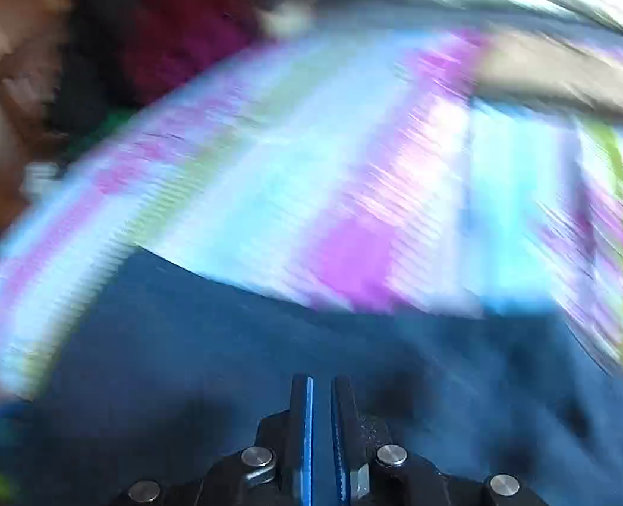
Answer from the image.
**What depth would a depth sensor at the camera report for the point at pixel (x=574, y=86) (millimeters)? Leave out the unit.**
294

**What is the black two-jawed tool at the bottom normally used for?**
Gripping and picking things up

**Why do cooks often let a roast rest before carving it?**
So it keeps more of its juices

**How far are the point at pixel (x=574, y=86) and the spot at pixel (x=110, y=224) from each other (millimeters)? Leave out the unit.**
533

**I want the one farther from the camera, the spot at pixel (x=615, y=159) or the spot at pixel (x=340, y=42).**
spot at pixel (x=340, y=42)

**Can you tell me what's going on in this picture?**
A black gripper points at dark blue fabric lying on a colourful striped cloth, in a blurry shot with other items at the edges.

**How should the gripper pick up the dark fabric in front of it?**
Pinch a loose fold or edge gently

